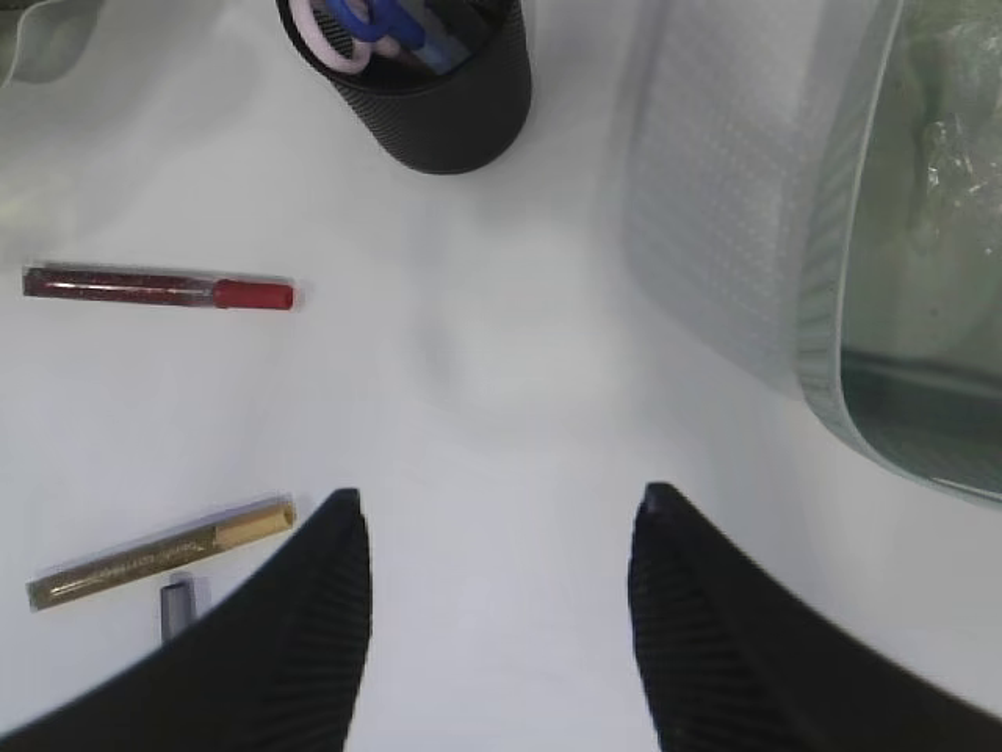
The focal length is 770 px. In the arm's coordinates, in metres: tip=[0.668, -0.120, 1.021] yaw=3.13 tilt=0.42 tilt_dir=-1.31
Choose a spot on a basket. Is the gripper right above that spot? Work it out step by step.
Basket: at (916, 251)
Going straight down, the gripper lands at: (548, 393)
Gap right in the image: about 0.154 m
Gap up in the image: about 0.061 m
Image right, in the arm's axes = (cos(yaw), sin(yaw)) = (cos(3.13), sin(3.13)) = (-1.000, 0.012)
Image up, in the arm's axes = (-sin(yaw), cos(yaw)) = (-0.012, -1.000)
Move = gap right * image right + gap up * image up = 0.154 * (-1.000, 0.012) + 0.061 * (-0.012, -1.000) = (-0.155, -0.059) m
New position = tip + move = (0.668, -0.120) + (-0.155, -0.059) = (0.513, -0.179) m
Distance to move = sqrt((-0.155)^2 + (-0.059)^2) = 0.166 m
Lined up (within 0.02 m)? 0.166 >= 0.02, so no
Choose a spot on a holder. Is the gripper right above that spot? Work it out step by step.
Holder: at (415, 94)
Going straight down, the gripper lands at: (548, 393)
Gap right in the image: about -0.041 m
Gap up in the image: about 0.107 m
Image right, in the arm's axes = (cos(yaw), sin(yaw)) = (cos(3.13), sin(3.13)) = (-1.000, 0.012)
Image up, in the arm's axes = (-sin(yaw), cos(yaw)) = (-0.012, -1.000)
Move = gap right * image right + gap up * image up = -0.041 * (-1.000, 0.012) + 0.107 * (-0.012, -1.000) = (0.040, -0.107) m
New position = tip + move = (0.668, -0.120) + (0.040, -0.107) = (0.708, -0.227) m
Distance to move = sqrt(0.040^2 + (-0.107)^2) = 0.114 m
Lined up (within 0.02 m)? 0.114 >= 0.02, so no
